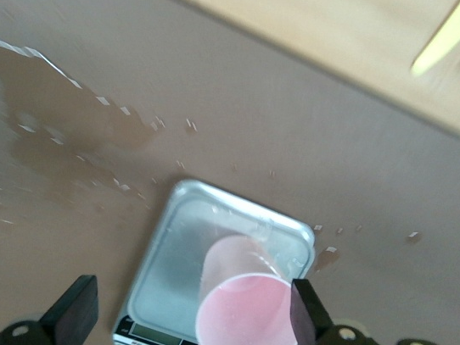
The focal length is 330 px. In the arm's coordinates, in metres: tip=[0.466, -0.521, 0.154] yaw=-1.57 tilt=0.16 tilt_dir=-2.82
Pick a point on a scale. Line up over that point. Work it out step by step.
Scale: at (202, 213)
Spot straight below the gripper: (195, 211)
Gap right in the image ≈ 0.005 m
Gap up in the image ≈ -0.002 m
Image right, in the arm's axes = (cos(yaw), sin(yaw)) = (cos(-1.57), sin(-1.57)) = (0.001, -1.000)
Image up, in the arm's axes = (-sin(yaw), cos(yaw)) = (1.000, 0.001)
Move = gap right × image right + gap up × image up = 0.005 × (0.001, -1.000) + (-0.002) × (1.000, 0.001) = (-0.002, -0.005) m
Goal = tip + move = (0.466, -0.521) + (-0.002, -0.005) = (0.464, -0.526) m
Length of the move = √((-0.002)² + (-0.005)²) = 0.005 m
Already lined up (within 0.02 m)? 0.005 < 0.02, so yes
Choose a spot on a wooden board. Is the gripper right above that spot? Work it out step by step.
Wooden board: at (364, 30)
Spot straight below the gripper: (195, 211)
Gap right in the image ≈ 0.149 m
Gap up in the image ≈ 0.147 m
Image right, in the arm's axes = (cos(yaw), sin(yaw)) = (cos(-1.57), sin(-1.57)) = (0.001, -1.000)
Image up, in the arm's axes = (-sin(yaw), cos(yaw)) = (1.000, 0.001)
Move = gap right × image right + gap up × image up = 0.149 × (0.001, -1.000) + 0.147 × (1.000, 0.001) = (0.147, -0.149) m
Goal = tip + move = (0.466, -0.521) + (0.147, -0.149) = (0.613, -0.670) m
Length of the move = √(0.147² + (-0.149)²) = 0.209 m
Lined up (within 0.02 m)? 0.209 ≥ 0.02, so no
